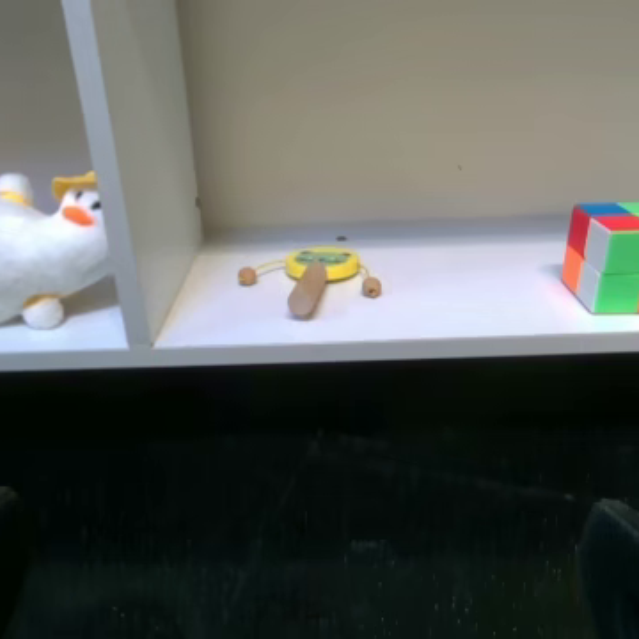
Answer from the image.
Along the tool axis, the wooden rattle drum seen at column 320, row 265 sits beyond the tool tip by twenty-nine centimetres.
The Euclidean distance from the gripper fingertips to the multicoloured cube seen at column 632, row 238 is twenty-eight centimetres.
